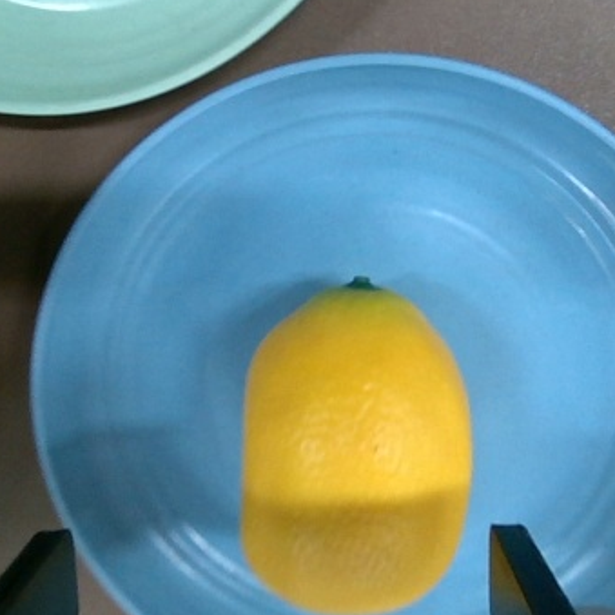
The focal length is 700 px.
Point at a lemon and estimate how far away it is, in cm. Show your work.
Pixel: (360, 450)
Opposite edges: (243, 445), (471, 449)
Size in pixels = sqrt((471 - 243)**2 + (449 - 445)**2) = 228 px
True size ~ 5.6 cm
Distance from the camera = focal length * true size / size in pixels = 700 * 5.6 / 228 = 17.2 cm
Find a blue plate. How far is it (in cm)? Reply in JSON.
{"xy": [597, 283], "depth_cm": 20.1}
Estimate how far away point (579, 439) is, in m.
0.213
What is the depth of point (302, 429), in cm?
16.6
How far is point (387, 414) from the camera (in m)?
0.167
